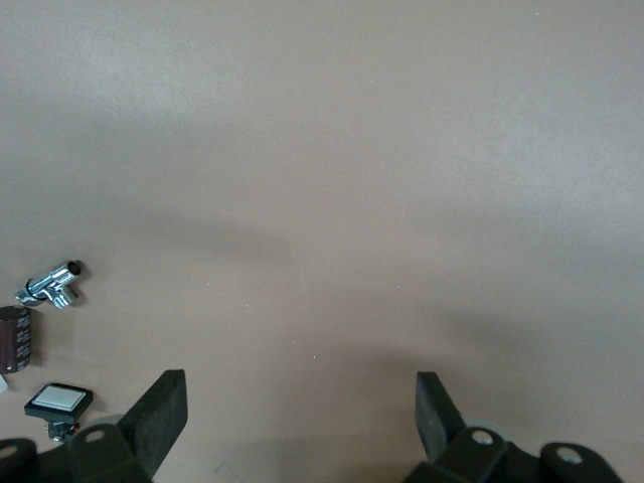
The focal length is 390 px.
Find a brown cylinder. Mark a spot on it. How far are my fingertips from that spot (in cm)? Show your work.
Where the fingertips would meet: pixel (300, 393), depth ≈ 16.4 cm
Brown cylinder: pixel (14, 316), depth ≈ 37.3 cm
Ahead = object depth − fingertip depth = 37.3 − 16.4 = 20.9 cm
Right of the fingertips ≈ -29.0 cm
Down from the fingertips ≈ 0.6 cm
Total distance = √(ahead² + right² + down²) = √(20.9² + (-29.0)² + 0.6²) = 35.8 cm
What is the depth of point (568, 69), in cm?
31.7
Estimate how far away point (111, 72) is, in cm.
33.1
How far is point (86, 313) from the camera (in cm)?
38.8
